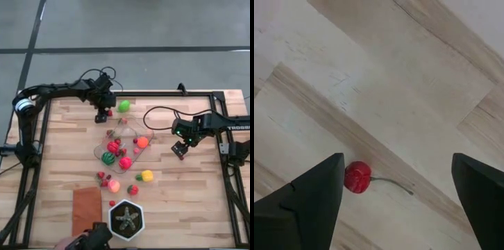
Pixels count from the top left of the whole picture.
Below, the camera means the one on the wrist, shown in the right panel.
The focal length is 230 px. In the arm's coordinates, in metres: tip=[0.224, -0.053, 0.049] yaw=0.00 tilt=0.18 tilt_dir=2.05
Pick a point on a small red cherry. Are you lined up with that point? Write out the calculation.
Small red cherry: at (357, 176)
Spot straight below the gripper: (404, 133)
Offset right in the image ≈ -0.032 m
Offset up in the image ≈ -0.027 m
Image right, in the arm's axes = (cos(yaw), sin(yaw)) = (cos(0.00), sin(0.00)) = (1.000, 0.000)
Image up, in the arm's axes = (-sin(yaw), cos(yaw)) = (0.000, 1.000)
Move = offset right · image right + offset up · image up = -0.032 · (1.000, 0.000) + (-0.027) · (0.000, 1.000) = (-0.032, -0.027) m
Goal = tip + move = (0.224, -0.053) + (-0.032, -0.027) = (0.192, -0.080) m
Length of the move = √((-0.032)² + (-0.027)²) = 0.042 m
Lined up (within 0.02 m)? 0.042 ≥ 0.02, so no
